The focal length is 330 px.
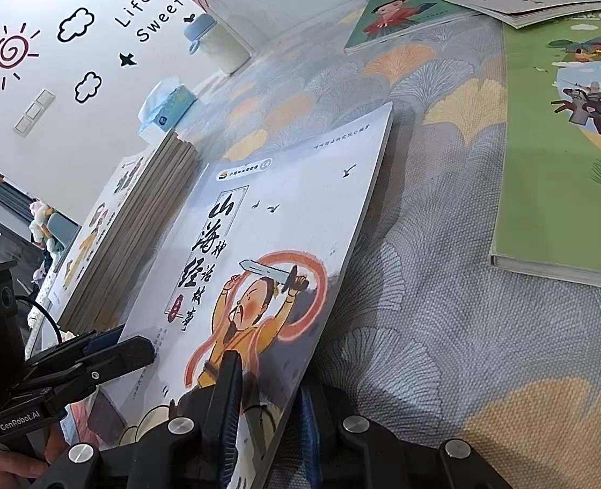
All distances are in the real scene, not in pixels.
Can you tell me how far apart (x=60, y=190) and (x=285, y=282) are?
166.2 cm

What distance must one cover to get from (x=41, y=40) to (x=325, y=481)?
1990mm

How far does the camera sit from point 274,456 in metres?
0.098

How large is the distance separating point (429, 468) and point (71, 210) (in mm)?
1755

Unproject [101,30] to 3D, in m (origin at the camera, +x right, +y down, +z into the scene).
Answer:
(-1.018, -1.203, 1.271)

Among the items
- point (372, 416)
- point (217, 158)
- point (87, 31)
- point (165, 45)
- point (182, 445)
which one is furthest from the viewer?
point (165, 45)

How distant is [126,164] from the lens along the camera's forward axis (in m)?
0.408

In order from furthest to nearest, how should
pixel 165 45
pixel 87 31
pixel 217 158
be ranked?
pixel 165 45 > pixel 87 31 > pixel 217 158

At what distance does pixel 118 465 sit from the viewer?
57mm

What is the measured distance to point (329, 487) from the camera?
6.1 centimetres

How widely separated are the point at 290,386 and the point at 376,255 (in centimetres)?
5.9

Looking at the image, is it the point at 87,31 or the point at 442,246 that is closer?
the point at 442,246

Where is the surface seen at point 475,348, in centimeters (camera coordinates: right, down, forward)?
(5.2, 2.9, 8.4)

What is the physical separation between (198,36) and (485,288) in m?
0.645

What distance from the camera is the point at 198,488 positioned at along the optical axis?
0.058 m

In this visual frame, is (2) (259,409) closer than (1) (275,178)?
Yes

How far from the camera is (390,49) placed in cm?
21.9

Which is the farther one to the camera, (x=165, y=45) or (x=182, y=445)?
(x=165, y=45)

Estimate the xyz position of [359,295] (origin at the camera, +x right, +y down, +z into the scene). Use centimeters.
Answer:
(2.2, 1.9, 12.2)

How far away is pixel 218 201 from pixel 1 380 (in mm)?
211

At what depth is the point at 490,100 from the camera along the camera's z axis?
130mm

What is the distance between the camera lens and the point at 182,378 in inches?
5.93

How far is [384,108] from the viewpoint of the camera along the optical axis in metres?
0.172
